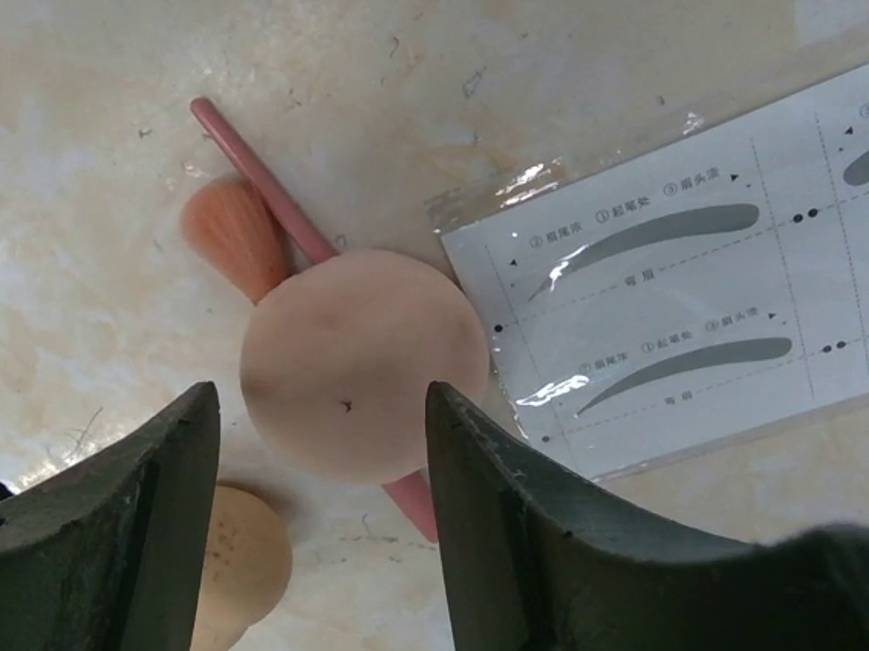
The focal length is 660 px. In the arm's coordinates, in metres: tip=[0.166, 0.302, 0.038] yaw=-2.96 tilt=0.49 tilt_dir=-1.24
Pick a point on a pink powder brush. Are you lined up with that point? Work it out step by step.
Pink powder brush: pixel (409, 500)
Where the gripper would land: (322, 393)
Error right in the image ≈ 0.022 m
Error up in the image ≈ -0.048 m
Image right, in the arm's axes = (cos(yaw), sin(yaw)) = (cos(-2.96), sin(-2.96)) = (-0.984, -0.181)
Image up, in the arm's axes = (-sin(yaw), cos(yaw)) = (0.181, -0.984)
Move = error right × image right + error up × image up = 0.022 × (-0.984, -0.181) + (-0.048) × (0.181, -0.984) = (-0.030, 0.043) m
Goal = tip + move = (0.166, 0.302) + (-0.030, 0.043) = (0.136, 0.345) m
Length of the move = √((-0.030)² + 0.043²) = 0.052 m
Lined up (within 0.02 m)? 0.052 ≥ 0.02, so no
